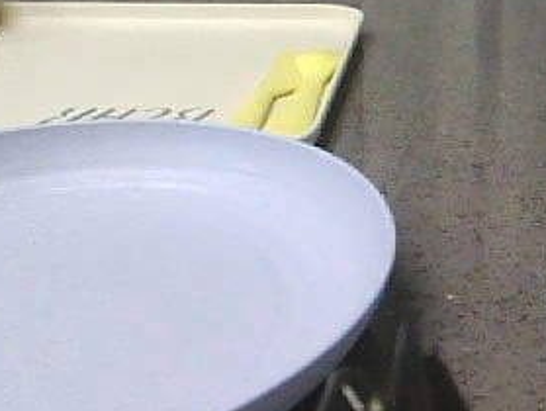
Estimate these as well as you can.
Prompt: Determine the distance from the plate at (49,318) to the spot at pixel (331,167). In cm, please.
Response: 10.9

Prompt: Determine the distance from the spot at pixel (331,310) to the spot at pixel (190,42). In cm, please.
Response: 36.0

Prompt: Determine the distance from the spot at pixel (253,363) to the spot at pixel (227,292). In cm, please.
Response: 4.8

Prompt: Determine the distance from the spot at pixel (139,306) to the spot at pixel (359,214). In cm, please.
Response: 7.9

Prompt: By how much does the camera's distance to the spot at pixel (190,42) exceed its distance to the plate at (49,318) in cm?
Response: 29.4

Prompt: Need to know the nearer one: the spot at pixel (253,363) or the spot at pixel (331,167).
Response: spot at pixel (253,363)

Prompt: Is the spot at pixel (227,292) in excess of 80 cm from the lens? Return a boolean.
Response: false

